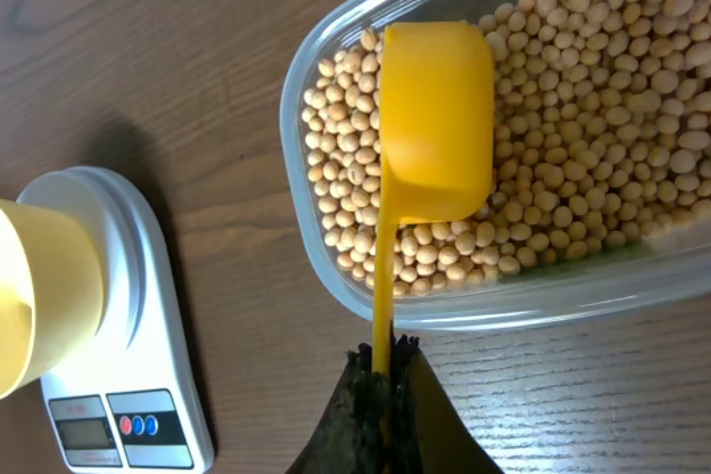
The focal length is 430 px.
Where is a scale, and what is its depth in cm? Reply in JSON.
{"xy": [122, 406], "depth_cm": 29.2}
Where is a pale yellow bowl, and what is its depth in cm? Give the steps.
Pixel: (28, 279)
Endpoints: (29, 206), (29, 381)
Span in pixels = 381 − 206 = 175 px
True span ≈ 9.7 cm
Distance from the camera = focal length × true span / span in pixels = 430 × 9.7 / 175 = 23.8 cm
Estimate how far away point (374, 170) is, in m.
0.16
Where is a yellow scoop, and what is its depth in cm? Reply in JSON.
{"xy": [438, 61], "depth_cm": 11.8}
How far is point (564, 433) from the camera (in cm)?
19.2
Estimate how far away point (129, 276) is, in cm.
26.3
